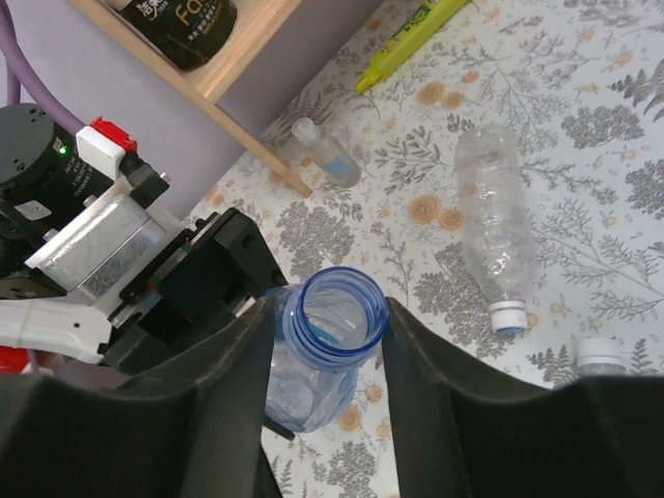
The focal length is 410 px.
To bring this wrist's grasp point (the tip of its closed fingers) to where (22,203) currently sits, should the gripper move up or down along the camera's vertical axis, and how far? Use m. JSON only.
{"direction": "up", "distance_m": 0.044}

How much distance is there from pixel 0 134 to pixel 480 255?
0.37m

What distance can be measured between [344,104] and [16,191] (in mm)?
528

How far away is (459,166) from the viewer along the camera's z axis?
0.47 m

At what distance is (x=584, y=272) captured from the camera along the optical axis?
1.220 feet

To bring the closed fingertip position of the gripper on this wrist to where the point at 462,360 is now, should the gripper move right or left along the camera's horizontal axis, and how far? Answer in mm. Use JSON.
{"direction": "right", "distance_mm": 29}

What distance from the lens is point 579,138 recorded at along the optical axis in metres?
0.42

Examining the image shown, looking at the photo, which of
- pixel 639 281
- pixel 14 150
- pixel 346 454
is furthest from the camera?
pixel 346 454

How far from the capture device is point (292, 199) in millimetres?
630

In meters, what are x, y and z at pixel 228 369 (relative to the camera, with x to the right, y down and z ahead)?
(-0.021, 0.023, 0.081)

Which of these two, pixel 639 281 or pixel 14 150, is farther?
pixel 639 281

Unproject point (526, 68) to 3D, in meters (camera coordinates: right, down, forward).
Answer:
(0.236, -0.225, 0.491)

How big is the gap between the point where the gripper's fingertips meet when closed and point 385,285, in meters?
0.34

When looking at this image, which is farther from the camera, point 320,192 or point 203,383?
point 320,192

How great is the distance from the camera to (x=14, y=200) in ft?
0.66

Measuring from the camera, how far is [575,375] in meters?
0.34

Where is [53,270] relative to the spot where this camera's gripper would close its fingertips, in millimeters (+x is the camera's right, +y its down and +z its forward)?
(-107, -13, 7)

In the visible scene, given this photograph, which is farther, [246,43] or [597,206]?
[246,43]

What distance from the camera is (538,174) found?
432 mm

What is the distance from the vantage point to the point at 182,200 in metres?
0.79

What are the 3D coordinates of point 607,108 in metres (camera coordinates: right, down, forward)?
(0.286, -0.151, 0.419)

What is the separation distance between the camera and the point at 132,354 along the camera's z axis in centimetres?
19.4

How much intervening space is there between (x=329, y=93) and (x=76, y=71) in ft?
1.24

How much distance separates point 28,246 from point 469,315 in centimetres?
37.3

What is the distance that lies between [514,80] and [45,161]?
1.634 ft

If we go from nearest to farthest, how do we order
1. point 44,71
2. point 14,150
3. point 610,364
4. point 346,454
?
1. point 14,150
2. point 610,364
3. point 346,454
4. point 44,71

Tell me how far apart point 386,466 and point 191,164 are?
0.76 metres
